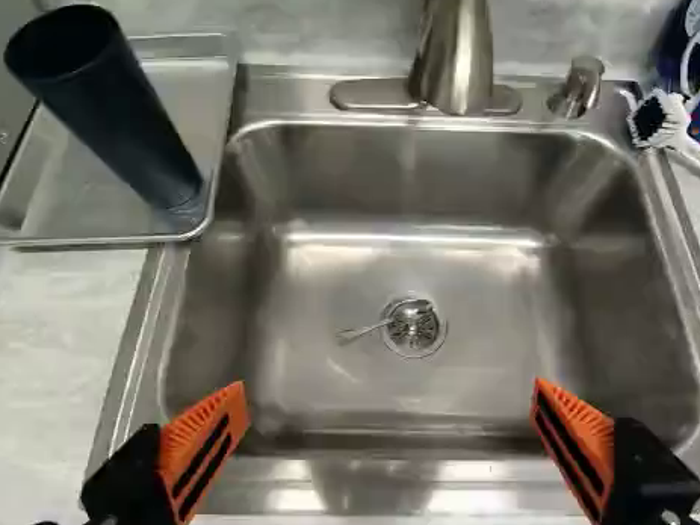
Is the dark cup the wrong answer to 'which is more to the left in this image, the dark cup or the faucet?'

no

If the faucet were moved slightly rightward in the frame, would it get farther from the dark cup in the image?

yes

